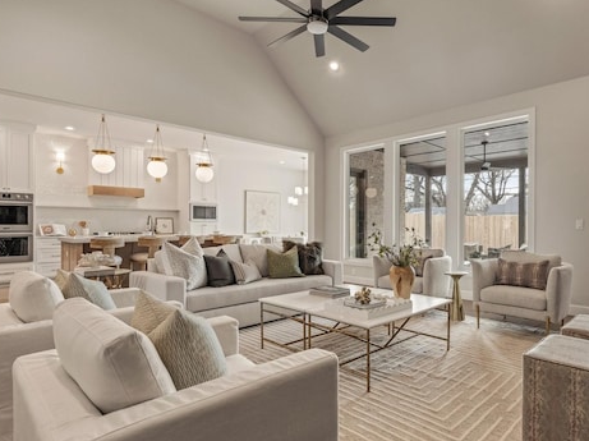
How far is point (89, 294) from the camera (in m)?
2.11
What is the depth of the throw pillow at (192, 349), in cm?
127.5
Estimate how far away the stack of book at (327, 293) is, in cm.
352.1
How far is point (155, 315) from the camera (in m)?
1.44
